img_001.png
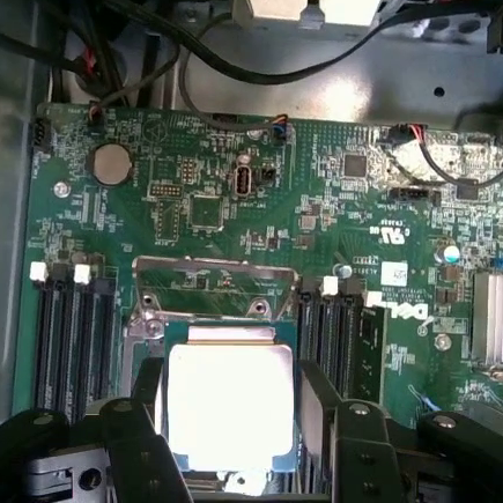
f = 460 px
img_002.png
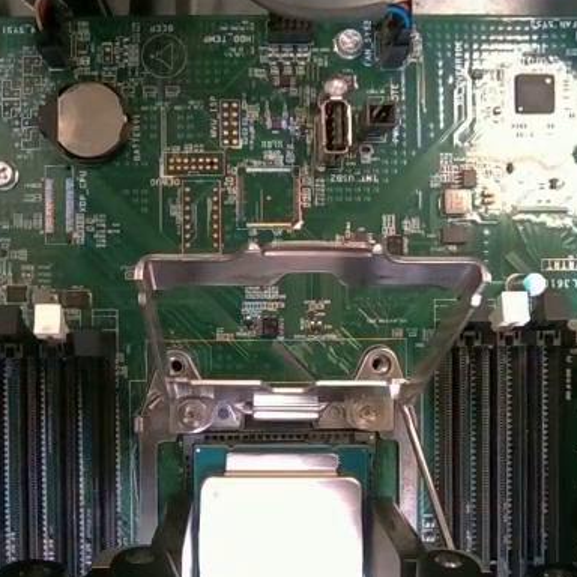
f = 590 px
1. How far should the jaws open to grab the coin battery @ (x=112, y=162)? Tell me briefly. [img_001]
About 2.1 cm.
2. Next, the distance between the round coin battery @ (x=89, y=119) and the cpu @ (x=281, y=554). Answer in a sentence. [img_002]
It comes to 12.6 cm.
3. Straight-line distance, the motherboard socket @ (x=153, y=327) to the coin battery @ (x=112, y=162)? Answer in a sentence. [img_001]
It's about 8.3 cm.
